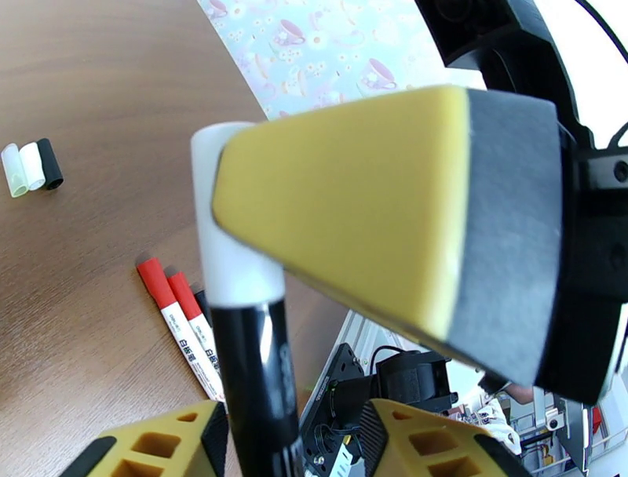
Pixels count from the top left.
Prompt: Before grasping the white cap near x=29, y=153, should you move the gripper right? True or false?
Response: false

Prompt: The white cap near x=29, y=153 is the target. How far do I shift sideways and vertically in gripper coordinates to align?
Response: You'd move 7.3in to the left and 2.7in up.

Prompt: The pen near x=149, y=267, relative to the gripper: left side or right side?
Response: Left, judging by the image.

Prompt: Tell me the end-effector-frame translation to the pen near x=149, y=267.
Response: Move the gripper 4.4in to the left, 1.3in down and 5.5in forward.

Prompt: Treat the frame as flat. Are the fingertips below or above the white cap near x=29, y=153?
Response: The fingertips appear below the white cap near x=29, y=153 in the frame.

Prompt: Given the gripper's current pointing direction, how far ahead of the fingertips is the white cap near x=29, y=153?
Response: Approximately 4.5in.

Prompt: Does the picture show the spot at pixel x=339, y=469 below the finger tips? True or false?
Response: True.

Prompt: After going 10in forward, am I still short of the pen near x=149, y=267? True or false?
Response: false

